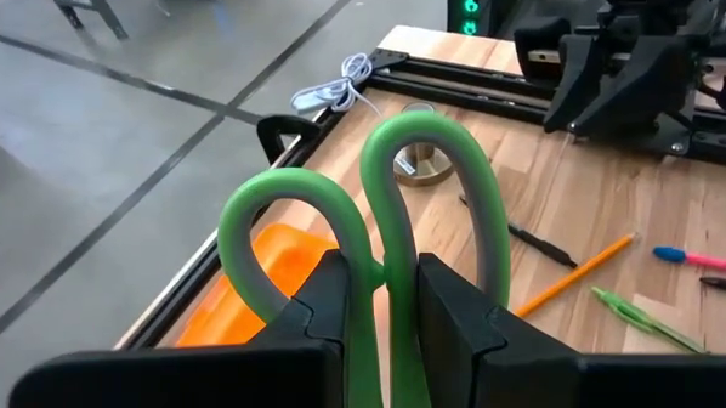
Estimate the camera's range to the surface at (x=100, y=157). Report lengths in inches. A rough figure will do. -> 85 inches
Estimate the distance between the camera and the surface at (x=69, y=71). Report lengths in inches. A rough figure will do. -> 112 inches
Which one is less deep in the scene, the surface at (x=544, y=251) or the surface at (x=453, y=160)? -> the surface at (x=453, y=160)
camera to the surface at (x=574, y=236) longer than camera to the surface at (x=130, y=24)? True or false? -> false
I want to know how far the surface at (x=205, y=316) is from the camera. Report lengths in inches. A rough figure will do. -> 16 inches
